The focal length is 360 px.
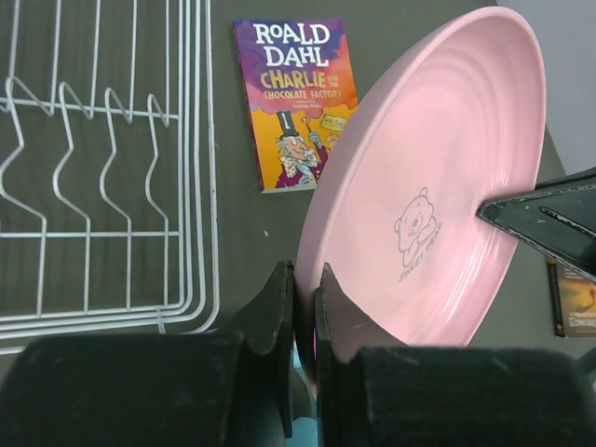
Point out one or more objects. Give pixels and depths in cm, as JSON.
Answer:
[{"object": "purple-and-orange paperback book", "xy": [291, 102], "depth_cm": 39.7}]

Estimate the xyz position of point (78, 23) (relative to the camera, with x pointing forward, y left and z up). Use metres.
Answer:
(0.339, 0.211, 0.189)

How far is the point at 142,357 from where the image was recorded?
33mm

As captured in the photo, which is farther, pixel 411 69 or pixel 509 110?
pixel 509 110

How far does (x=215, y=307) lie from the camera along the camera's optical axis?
34.1cm

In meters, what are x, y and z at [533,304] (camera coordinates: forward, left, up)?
(0.497, -0.318, -0.111)

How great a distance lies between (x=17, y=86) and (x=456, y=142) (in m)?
0.357

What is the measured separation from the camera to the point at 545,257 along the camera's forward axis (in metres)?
0.523

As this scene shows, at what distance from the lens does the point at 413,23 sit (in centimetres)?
51.3

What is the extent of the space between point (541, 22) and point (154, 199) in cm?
67.6

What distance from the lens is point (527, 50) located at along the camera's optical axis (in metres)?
0.165

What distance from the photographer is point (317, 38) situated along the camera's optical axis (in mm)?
419

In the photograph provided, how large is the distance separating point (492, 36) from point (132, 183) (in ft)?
0.985

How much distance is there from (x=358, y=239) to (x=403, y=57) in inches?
2.86

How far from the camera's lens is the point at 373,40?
18.81 inches

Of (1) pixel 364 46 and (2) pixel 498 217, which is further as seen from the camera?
(1) pixel 364 46

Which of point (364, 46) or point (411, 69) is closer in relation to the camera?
point (411, 69)

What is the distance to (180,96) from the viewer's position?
0.364 m
